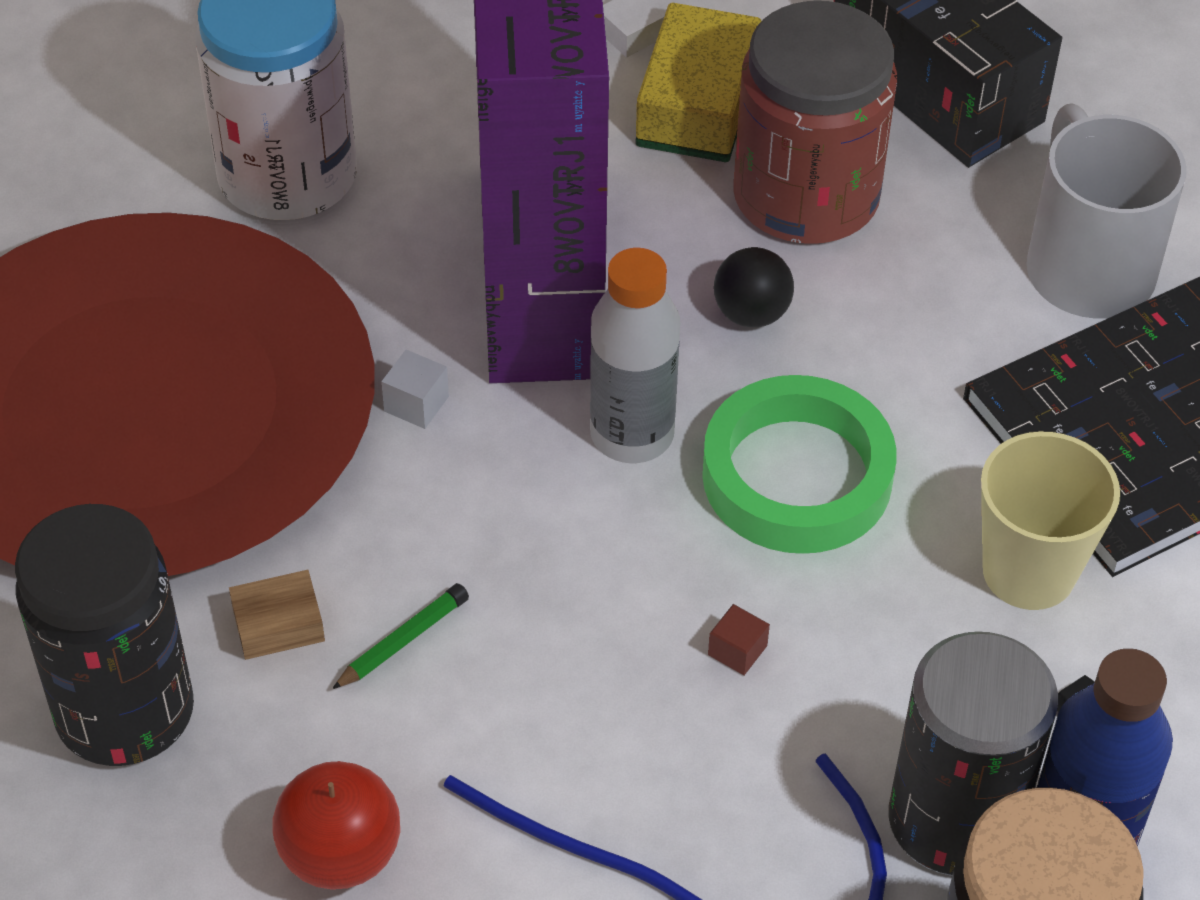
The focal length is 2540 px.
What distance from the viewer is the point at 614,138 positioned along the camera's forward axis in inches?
60.45

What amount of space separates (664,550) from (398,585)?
0.14m

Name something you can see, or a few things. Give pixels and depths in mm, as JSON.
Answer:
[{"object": "sponge", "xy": [694, 83], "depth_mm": 1509}, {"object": "cup", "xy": [1043, 503], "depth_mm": 1335}]

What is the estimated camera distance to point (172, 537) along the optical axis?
1.34 meters

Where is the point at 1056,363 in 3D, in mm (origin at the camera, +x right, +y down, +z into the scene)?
(254, -48, 1411)

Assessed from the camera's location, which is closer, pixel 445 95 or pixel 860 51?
pixel 860 51

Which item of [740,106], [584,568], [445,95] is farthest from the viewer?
[445,95]

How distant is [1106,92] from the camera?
156.4 centimetres

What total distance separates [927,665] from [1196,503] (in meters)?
0.26

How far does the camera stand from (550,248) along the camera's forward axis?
1.33 meters

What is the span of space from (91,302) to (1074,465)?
1.833 ft

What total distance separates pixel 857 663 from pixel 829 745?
5.2 cm

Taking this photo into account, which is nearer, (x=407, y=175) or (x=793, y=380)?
(x=793, y=380)

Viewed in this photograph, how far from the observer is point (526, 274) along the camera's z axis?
1346mm

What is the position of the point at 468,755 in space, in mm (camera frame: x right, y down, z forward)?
(-66, 153, 1270)

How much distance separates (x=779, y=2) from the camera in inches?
63.41

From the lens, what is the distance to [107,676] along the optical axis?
1.20 meters

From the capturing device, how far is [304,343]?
1.42m
